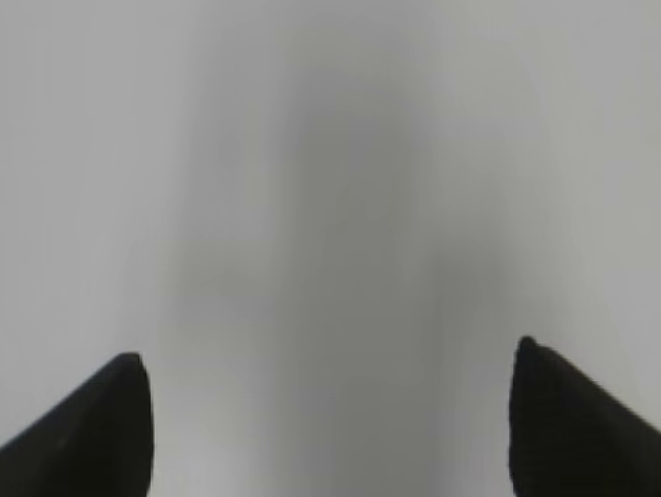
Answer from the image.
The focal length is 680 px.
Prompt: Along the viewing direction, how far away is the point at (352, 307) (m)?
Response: 0.236

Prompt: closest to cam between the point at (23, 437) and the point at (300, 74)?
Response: point at (23, 437)

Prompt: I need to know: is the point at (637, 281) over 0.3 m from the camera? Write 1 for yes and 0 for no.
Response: 0

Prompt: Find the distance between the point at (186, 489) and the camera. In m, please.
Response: 0.221

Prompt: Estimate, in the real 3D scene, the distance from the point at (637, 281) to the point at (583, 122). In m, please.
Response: 0.062

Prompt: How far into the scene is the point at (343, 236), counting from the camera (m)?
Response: 0.241

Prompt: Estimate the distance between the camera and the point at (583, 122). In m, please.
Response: 0.257

